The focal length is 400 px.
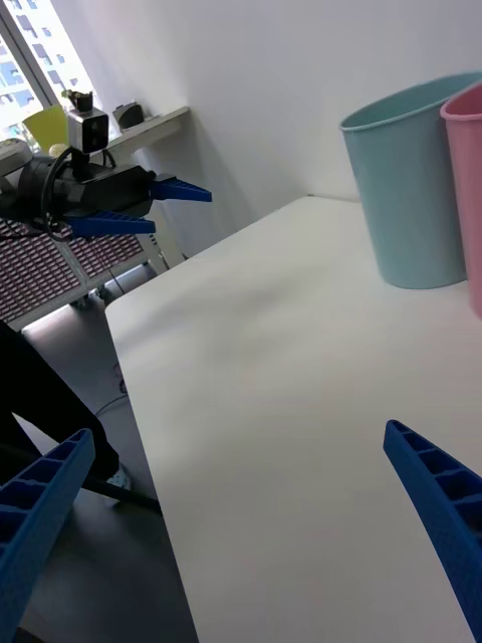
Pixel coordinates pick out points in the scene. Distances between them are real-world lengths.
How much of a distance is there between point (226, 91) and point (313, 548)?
120.4 centimetres

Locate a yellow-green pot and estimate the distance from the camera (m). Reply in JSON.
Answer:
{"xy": [45, 126], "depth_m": 1.576}

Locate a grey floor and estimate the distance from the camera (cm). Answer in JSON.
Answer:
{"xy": [89, 352], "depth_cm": 245.1}

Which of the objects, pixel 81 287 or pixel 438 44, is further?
pixel 81 287

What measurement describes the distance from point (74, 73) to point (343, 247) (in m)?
2.786

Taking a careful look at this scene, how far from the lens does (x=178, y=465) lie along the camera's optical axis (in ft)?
1.426

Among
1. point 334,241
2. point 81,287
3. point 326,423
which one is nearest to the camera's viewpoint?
point 326,423

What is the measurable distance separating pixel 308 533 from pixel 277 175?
40.71 inches

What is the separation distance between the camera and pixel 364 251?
0.672m

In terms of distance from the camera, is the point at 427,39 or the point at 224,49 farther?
the point at 224,49

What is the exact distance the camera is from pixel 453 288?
498 millimetres

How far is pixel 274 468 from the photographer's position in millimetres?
382

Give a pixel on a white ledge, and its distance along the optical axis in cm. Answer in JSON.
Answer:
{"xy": [151, 124], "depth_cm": 148.3}

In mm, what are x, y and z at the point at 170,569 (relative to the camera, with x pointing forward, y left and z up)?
(1093, 186, -684)

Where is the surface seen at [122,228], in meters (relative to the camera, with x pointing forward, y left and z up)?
(0.429, 0.125, 0.105)

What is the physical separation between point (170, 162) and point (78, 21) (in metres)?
0.971

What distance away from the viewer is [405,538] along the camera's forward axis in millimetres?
287

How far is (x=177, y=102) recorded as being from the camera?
1.528 m

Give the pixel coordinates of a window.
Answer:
(30, 55)

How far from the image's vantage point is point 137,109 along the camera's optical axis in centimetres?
192.7

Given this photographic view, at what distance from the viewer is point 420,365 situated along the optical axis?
0.418m
